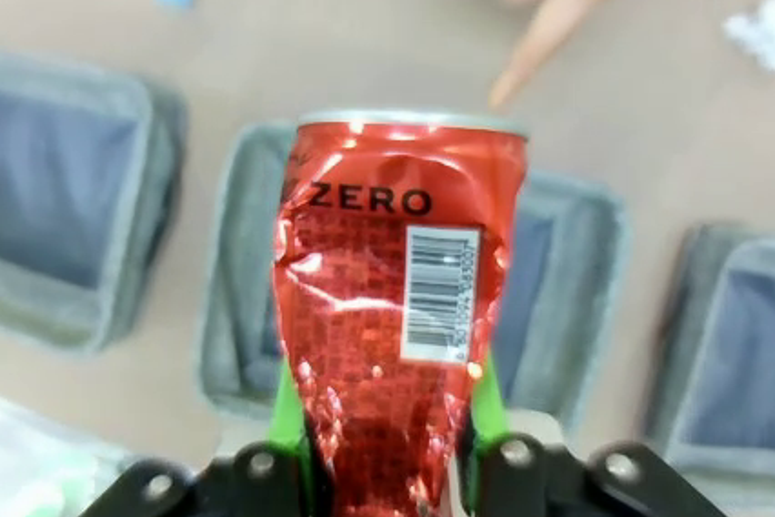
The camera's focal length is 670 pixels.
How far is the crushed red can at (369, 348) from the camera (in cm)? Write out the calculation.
Real size ≈ 3.7 cm
Opposite edges: (281, 335), (480, 366)
Size in pixels = √((480 − 281)² + (366 − 335)²) = 201 px
Distance from the camera = focal length × real size / size in pixels = 670 × 3.7 / 201 = 12.3 cm
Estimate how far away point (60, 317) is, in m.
0.54
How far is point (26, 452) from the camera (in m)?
0.70
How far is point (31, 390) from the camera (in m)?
0.57
